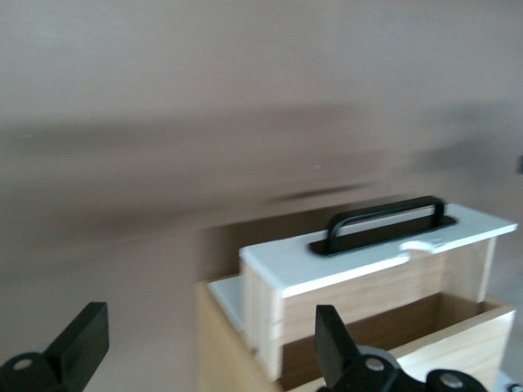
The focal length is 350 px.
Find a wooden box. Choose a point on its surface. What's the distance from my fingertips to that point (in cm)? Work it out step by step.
Where the fingertips would meet: at (213, 311), depth ≈ 16.4 cm
Wooden box: at (423, 308), depth ≈ 50.3 cm
Ahead = object depth − fingertip depth = 50.3 − 16.4 = 33.9 cm
Right of the fingertips ≈ 28.2 cm
Down from the fingertips ≈ 12.5 cm
Total distance = √(ahead² + right² + down²) = √(33.9² + 28.2² + 12.5²) = 45.8 cm
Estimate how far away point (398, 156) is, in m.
0.580
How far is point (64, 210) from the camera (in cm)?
37.6
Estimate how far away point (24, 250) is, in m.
0.368
